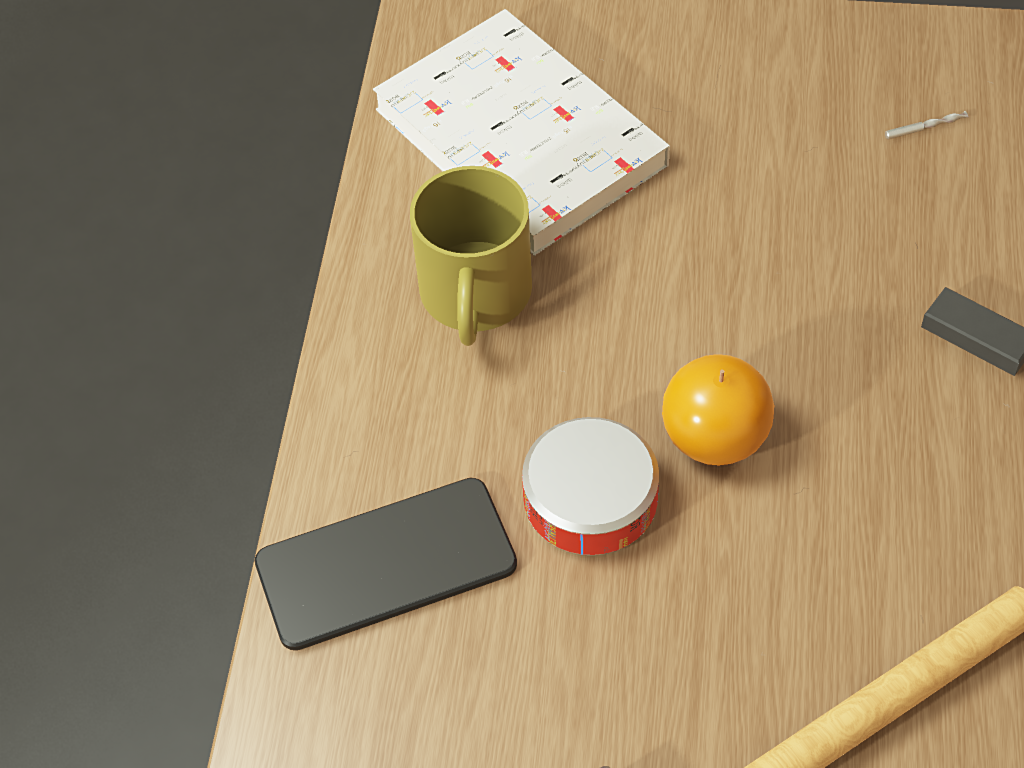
Input: distance camera the mug located at 467,227
Roughly is fine. Tell me briefly.
Output: 4 feet, roughly.
Input: Pixel 465,143 closer than 10 feet to the lens?
Output: yes
Input: What's the distance to the can located at 590,486 from the camera position? Roughly is fine. Tell me briefly.
Output: About 4 feet from the camera.
Input: Depth-wise, which is further back, the phone located at 384,563 or pixel 21,387? Answer in a sentence.
Output: I think pixel 21,387.
